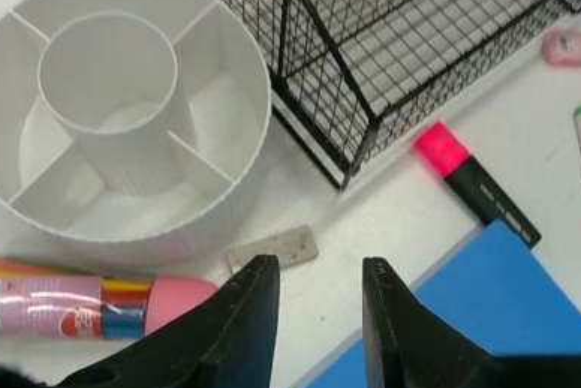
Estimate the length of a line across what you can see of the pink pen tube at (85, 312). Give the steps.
Physical size ≈ 3.3 cm
Edges: (83, 339), (90, 276)
Size in pixels = √((90 − 83)² + (339 − 276)²) = 63 px
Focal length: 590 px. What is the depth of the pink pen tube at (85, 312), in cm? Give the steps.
Depth = focal length × physical size / size in pixels = 590 × 3.3 / 63 = 30.9 cm
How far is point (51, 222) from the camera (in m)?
0.30
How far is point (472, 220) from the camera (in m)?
0.39
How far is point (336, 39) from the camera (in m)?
0.41
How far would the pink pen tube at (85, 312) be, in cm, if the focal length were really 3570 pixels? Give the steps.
Depth = focal length × physical size / size in pixels = 3570 × 3.3 / 63 = 187.0 cm
